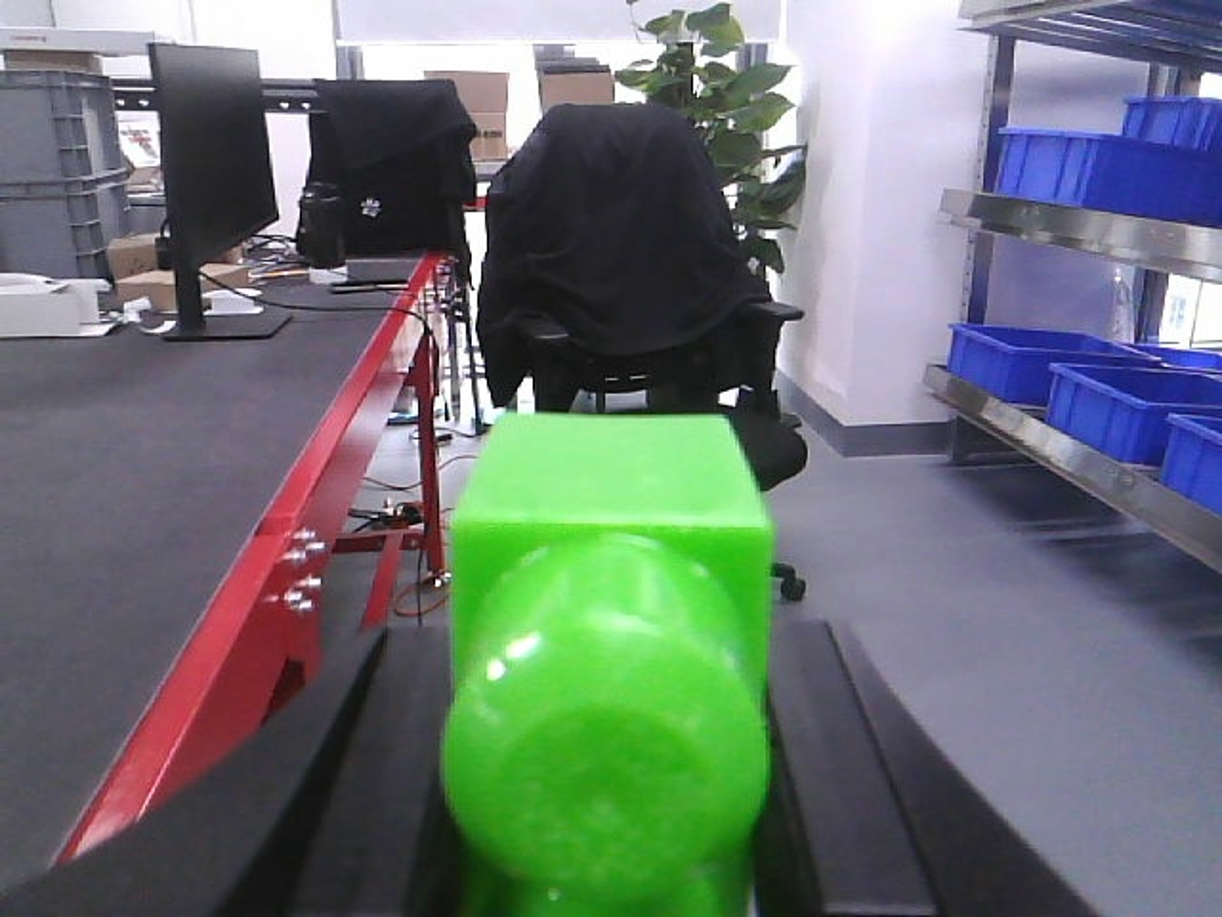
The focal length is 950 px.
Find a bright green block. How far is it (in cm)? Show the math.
Location: (604, 755)
Edges: (454, 664), (764, 669)
Size in pixels = √((764 - 454)² + (669 - 664)²) = 310 px
Actual size ≈ 2.8 cm
Depth = focal length × actual size / size in pixels = 950 × 2.8 / 310 = 8.6 cm
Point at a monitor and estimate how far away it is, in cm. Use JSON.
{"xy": [205, 86], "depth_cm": 153.3}
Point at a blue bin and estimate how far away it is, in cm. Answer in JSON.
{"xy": [1114, 409], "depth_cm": 222.9}
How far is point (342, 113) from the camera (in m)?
2.31
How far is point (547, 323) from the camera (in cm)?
208.1
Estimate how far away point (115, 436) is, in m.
1.12
